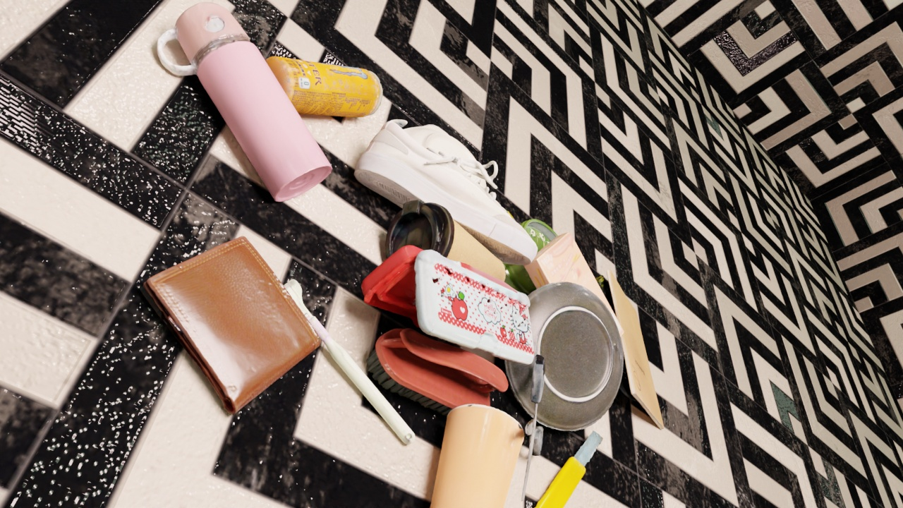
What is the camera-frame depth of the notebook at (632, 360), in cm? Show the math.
Edges: (615, 275), (647, 414)
Real span across the line of sight ≈ 21.6 cm
Span in the image = sqrt((647 - 615)^2 + (414 - 275)^2) = 143 px
Focal length ≈ 650 px
Distance = focal length * real span / span in the image = 650 * 21.6 / 143 = 98.2 cm
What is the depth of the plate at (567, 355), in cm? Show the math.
Edges: (565, 282), (566, 431)
Real span across the line of sight ≈ 17.9 cm
Span in the image = sqrt((566 - 565)^2 + (431 - 282)^2) = 149 px
Distance = focal length * real span / span in the image = 650 * 17.9 / 149 = 78.1 cm
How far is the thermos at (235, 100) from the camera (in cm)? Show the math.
Edges: (180, 16), (321, 182)
Real span across the line of sight ≈ 21.3 cm
Span in the image = sqrt((321 - 180)^2 + (182 - 16)^2) = 218 px
Distance = focal length * real span / span in the image = 650 * 21.3 / 218 = 63.5 cm
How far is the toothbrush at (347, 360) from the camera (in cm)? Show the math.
Edges: (285, 282), (409, 443)
Real span across the line of sight ≈ 18.6 cm
Span in the image = sqrt((409 - 285)^2 + (443 - 282)^2) = 203 px
Distance = focal length * real span / span in the image = 650 * 18.6 / 203 = 59.6 cm
